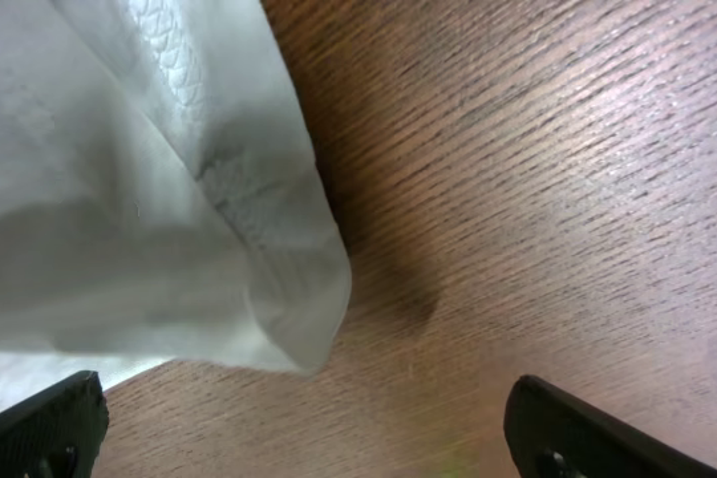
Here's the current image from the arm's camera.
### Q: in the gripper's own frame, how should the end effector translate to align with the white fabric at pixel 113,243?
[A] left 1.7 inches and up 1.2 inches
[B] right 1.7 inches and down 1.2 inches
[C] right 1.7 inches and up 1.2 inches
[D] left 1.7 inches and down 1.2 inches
A

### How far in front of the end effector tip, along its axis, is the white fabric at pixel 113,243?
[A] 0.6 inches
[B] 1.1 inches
A

